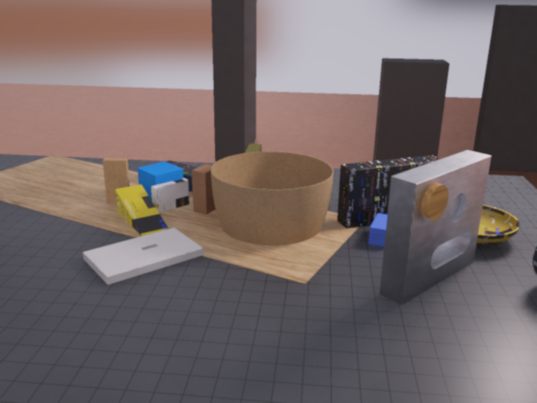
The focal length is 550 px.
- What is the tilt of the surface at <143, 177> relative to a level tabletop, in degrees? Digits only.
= 90
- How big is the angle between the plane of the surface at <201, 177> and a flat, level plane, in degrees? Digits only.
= 90
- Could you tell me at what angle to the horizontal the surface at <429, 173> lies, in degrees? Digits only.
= 0
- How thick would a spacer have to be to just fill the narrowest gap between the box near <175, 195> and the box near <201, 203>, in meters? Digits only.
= 0.02
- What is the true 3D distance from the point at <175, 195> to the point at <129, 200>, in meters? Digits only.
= 0.07
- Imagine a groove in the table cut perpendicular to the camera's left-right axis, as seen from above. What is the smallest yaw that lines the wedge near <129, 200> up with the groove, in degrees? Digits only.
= 33
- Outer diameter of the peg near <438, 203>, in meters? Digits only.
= 0.04
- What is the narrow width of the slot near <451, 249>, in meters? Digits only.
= 0.03
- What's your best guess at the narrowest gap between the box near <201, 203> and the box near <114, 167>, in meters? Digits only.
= 0.11
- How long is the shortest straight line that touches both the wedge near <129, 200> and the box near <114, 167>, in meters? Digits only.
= 0.02
